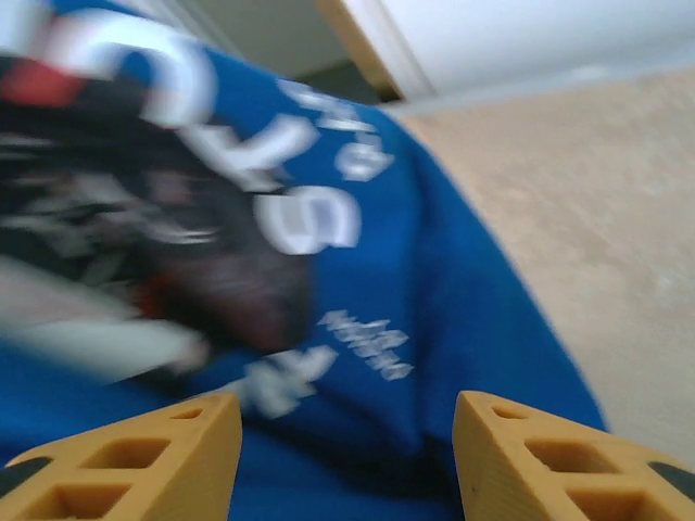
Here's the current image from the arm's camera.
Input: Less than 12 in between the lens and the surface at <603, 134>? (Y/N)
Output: N
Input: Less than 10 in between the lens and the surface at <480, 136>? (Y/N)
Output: N
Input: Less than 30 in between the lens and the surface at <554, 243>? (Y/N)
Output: Y
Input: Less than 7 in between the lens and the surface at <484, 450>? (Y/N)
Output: Y
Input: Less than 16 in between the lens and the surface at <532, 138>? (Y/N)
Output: N
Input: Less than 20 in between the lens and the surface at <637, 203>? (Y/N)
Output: Y
